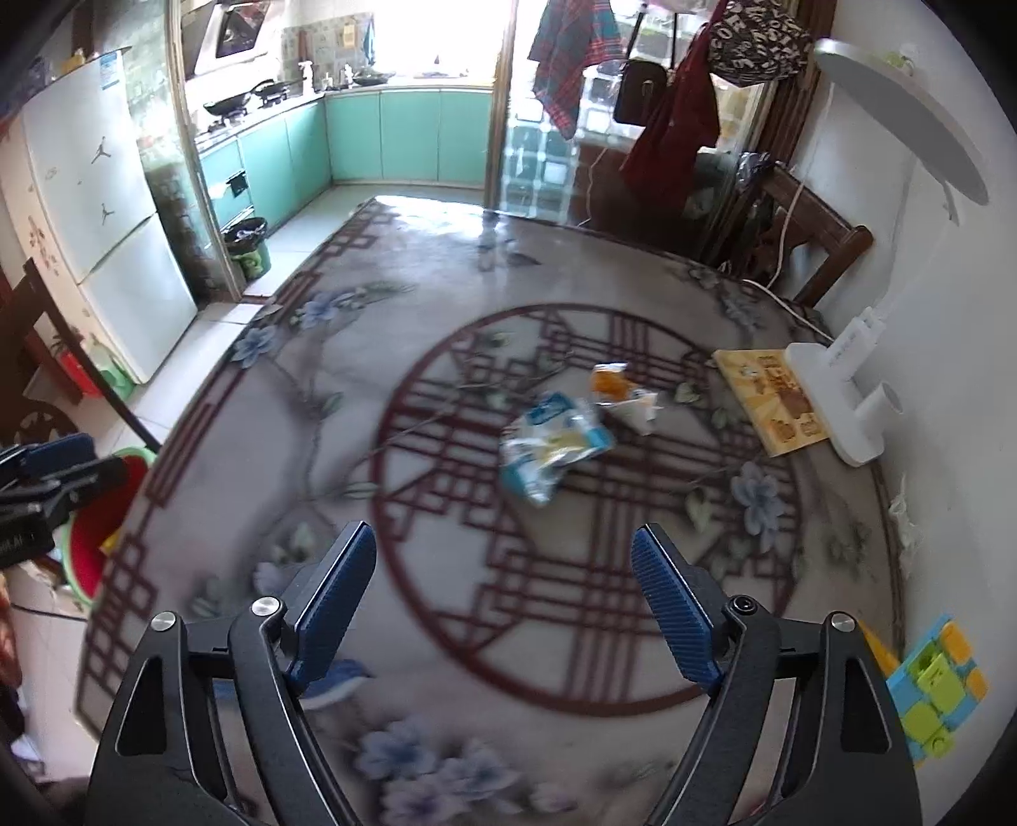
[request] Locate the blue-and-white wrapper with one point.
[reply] (x=553, y=445)
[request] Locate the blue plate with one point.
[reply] Not found.
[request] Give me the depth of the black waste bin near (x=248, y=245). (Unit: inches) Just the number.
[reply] 58.9
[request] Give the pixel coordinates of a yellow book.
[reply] (x=770, y=401)
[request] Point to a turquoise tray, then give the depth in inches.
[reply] Not in frame.
